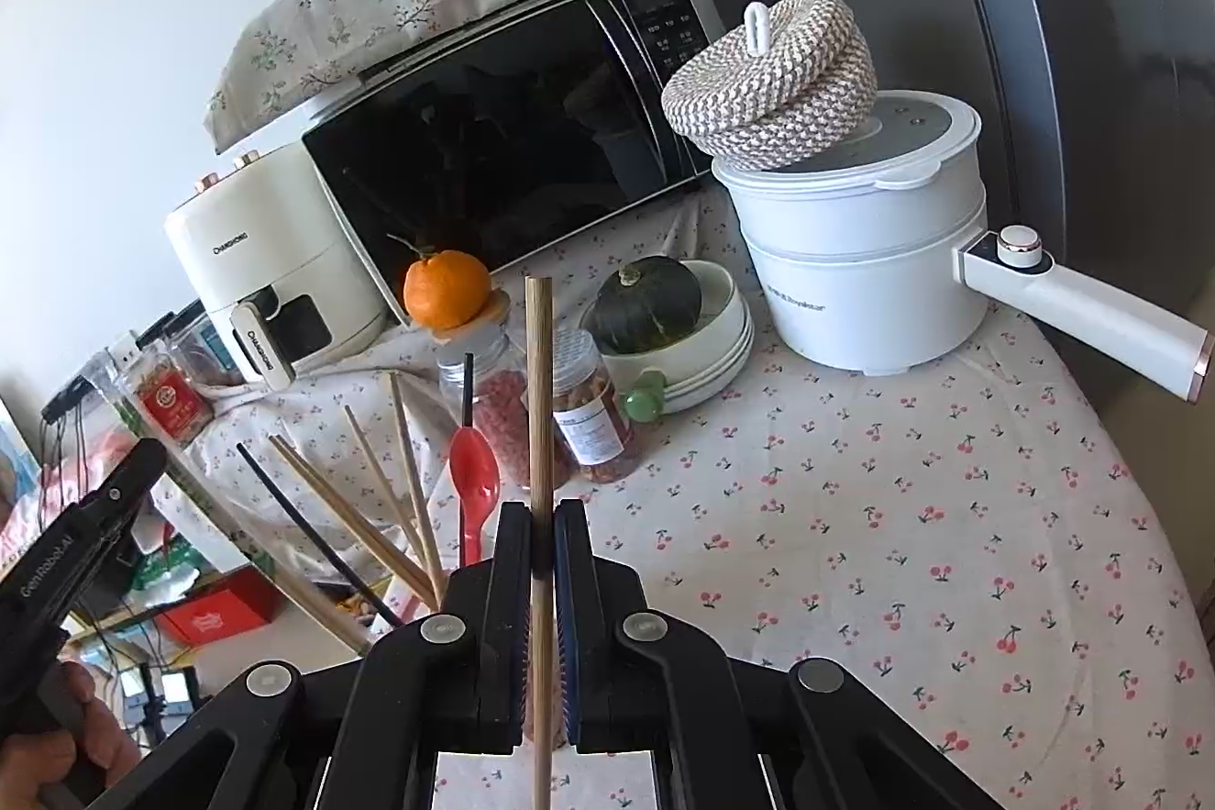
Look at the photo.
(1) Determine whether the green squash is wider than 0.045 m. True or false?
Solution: True
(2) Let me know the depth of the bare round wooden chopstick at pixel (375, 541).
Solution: ~0.310 m
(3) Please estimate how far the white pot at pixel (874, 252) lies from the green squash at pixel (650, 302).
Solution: ~0.194 m
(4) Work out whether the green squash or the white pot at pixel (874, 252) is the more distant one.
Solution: The green squash
